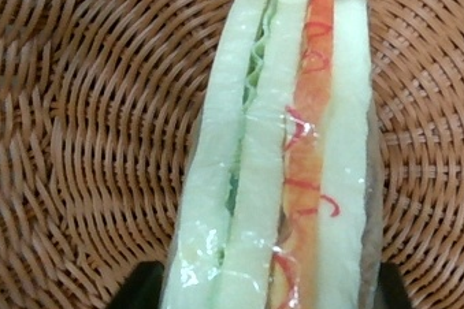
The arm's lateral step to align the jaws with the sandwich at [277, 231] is 4 mm to the right.
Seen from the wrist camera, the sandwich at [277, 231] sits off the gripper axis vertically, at 27 mm up.
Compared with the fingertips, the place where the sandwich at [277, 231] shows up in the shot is higher.
